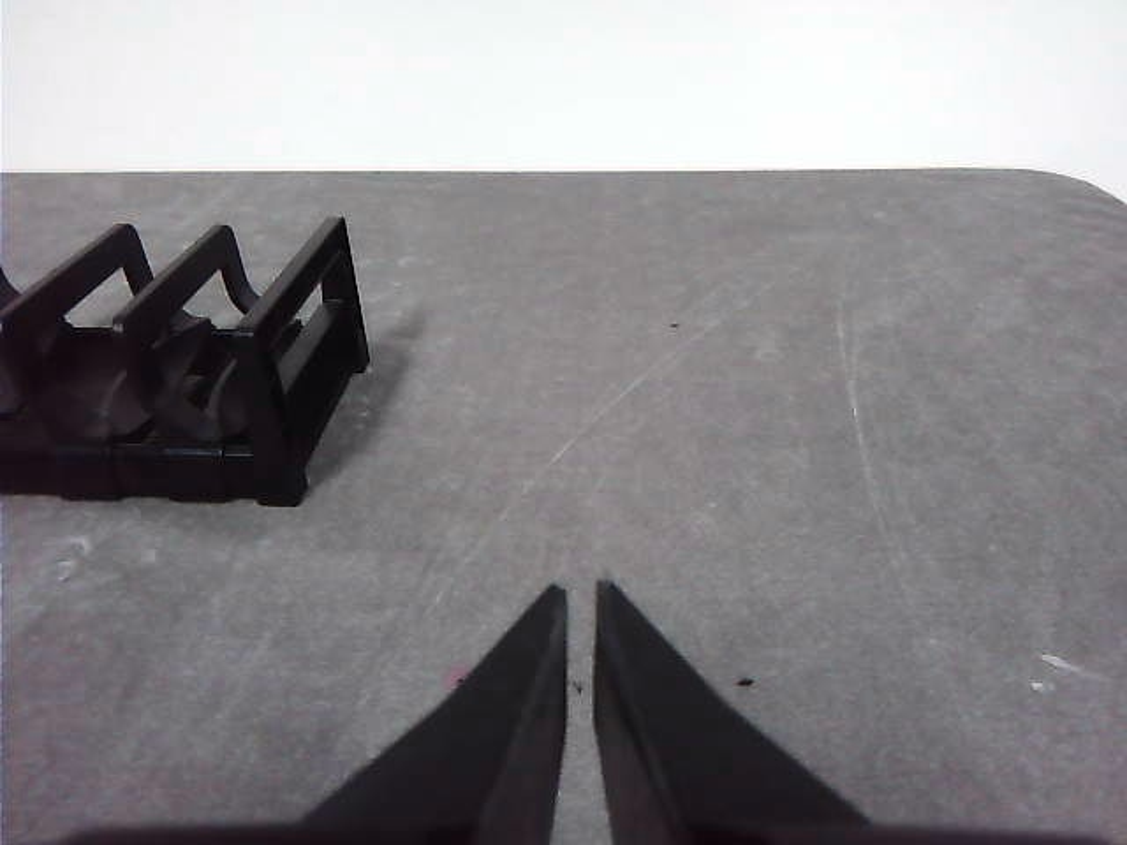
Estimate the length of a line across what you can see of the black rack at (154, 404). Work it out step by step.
Physical size ~ 10.2 cm
Edge pixels: (184, 254), (184, 499)
Size in pixels = 499 - 254 = 245 px
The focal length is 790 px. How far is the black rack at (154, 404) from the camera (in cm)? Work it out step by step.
Depth = focal length * physical size / size in pixels = 790 * 10.2 / 245 = 32.9 cm
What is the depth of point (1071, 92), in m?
0.664
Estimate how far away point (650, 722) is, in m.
0.082
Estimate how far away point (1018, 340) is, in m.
0.442
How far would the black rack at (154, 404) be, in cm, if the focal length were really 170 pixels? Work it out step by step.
Depth = focal length * physical size / size in pixels = 170 * 10.2 / 245 = 7.1 cm
